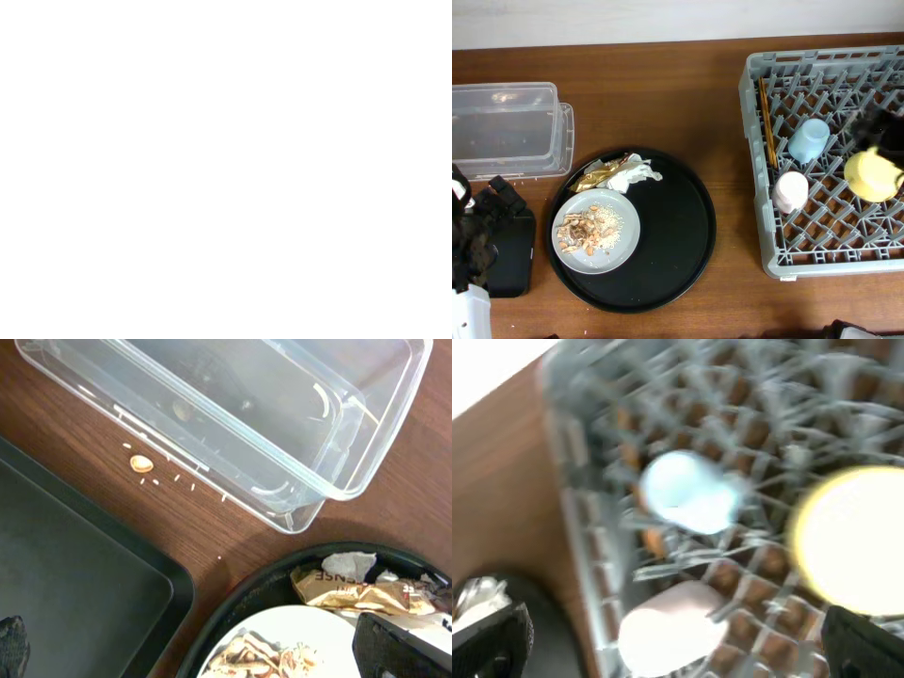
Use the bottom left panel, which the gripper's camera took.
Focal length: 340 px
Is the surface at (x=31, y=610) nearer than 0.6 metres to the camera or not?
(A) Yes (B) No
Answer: A
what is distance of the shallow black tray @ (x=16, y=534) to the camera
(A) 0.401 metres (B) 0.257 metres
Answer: B
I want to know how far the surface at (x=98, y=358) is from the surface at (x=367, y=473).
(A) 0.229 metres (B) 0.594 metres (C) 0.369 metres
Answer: A
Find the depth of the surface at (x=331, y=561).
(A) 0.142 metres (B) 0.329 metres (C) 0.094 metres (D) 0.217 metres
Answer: B
